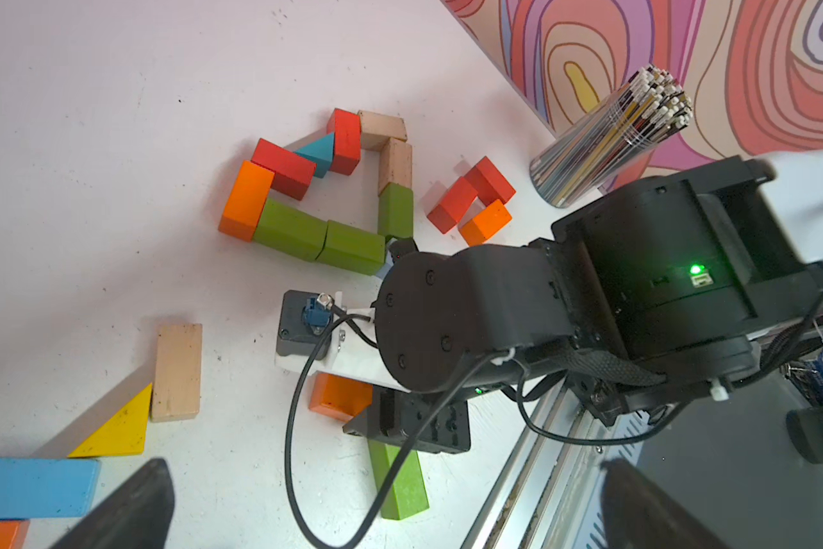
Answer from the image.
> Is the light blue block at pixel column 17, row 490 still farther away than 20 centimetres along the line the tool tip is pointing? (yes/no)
no
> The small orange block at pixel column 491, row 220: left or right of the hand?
The small orange block at pixel column 491, row 220? right.
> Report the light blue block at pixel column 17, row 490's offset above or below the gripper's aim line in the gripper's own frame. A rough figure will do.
Move 14 centimetres down.
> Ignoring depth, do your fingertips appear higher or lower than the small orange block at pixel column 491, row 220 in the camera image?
In the camera image, the fingertips appear lower than the small orange block at pixel column 491, row 220.
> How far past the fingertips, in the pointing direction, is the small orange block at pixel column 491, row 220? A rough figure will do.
Approximately 40 centimetres.
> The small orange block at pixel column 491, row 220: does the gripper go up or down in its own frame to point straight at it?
Move the gripper down.
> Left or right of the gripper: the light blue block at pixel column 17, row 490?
Left.
